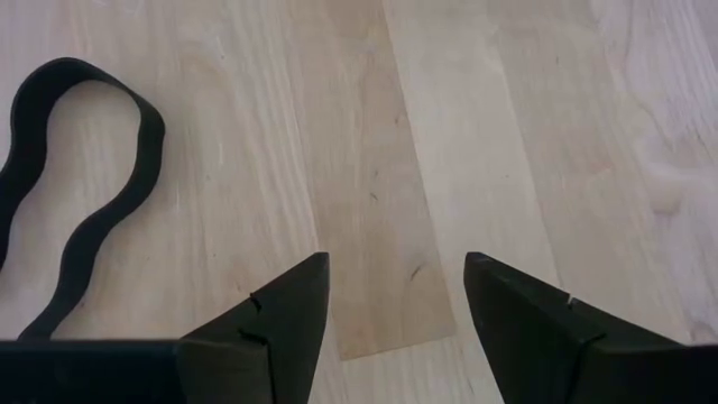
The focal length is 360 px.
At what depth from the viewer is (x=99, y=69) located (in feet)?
0.493

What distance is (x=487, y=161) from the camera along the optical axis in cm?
15.6

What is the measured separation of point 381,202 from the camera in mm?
153

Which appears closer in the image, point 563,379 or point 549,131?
point 563,379

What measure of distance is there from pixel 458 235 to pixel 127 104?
154mm

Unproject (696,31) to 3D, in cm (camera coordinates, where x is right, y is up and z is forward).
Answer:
(15.3, 7.9, 16.5)

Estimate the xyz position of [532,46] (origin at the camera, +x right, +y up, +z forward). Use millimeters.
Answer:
(78, 71, 163)

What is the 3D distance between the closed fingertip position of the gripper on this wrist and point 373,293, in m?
0.043

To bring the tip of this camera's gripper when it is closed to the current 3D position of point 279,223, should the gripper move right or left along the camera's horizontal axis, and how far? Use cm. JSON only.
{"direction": "left", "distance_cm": 4.4}

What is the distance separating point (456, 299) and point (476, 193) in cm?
4.5

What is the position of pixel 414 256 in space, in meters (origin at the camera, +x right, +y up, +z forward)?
(0.022, -0.022, 0.150)

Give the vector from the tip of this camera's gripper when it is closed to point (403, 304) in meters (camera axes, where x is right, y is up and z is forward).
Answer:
(0.007, -0.022, 0.039)

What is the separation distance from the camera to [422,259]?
0.150 metres

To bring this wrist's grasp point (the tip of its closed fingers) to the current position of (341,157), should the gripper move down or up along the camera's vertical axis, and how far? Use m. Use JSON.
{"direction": "up", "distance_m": 0.038}

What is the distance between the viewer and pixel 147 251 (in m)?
0.150

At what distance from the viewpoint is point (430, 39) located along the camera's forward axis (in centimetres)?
16.3

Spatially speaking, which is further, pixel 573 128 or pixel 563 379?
pixel 573 128

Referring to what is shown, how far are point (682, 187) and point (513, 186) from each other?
7.4 cm

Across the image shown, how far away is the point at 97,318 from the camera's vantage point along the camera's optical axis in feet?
0.480

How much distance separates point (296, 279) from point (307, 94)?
3.94 inches

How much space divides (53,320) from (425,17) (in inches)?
7.92

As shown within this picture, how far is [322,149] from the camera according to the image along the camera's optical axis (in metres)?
0.156

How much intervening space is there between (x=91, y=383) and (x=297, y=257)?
0.114 meters

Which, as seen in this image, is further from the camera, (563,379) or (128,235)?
(128,235)

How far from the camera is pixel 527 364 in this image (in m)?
0.074
